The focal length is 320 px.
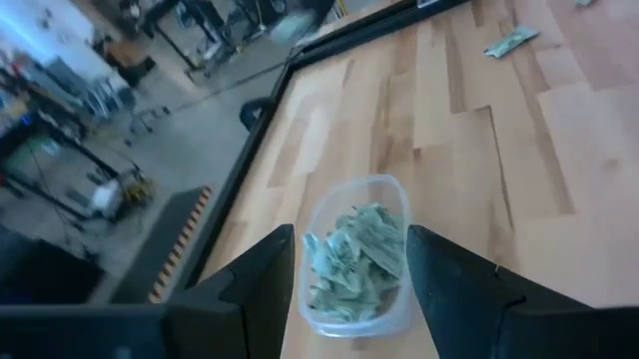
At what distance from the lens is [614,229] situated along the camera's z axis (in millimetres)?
228

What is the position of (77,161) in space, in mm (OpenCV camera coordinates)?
(-2772, -242, 3619)

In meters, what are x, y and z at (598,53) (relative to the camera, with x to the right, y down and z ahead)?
(0.288, -0.135, 0.334)

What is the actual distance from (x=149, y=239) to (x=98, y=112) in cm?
244.4

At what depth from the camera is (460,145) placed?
0.35 m

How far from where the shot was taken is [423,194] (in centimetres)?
33.1

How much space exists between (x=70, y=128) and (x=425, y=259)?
4.46 meters

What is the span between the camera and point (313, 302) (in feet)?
0.84

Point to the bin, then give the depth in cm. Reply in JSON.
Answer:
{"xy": [357, 261], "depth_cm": 25.8}

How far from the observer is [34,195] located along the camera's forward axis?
3.31 meters

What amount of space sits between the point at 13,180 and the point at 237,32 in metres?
2.90

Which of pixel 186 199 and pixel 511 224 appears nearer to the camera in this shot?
pixel 511 224

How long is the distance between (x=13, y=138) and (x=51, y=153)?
1150mm

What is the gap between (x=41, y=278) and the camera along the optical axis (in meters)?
2.05

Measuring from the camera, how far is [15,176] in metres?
2.97

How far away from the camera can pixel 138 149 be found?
373.5cm

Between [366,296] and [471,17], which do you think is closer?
[366,296]

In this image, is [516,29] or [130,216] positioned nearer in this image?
[516,29]
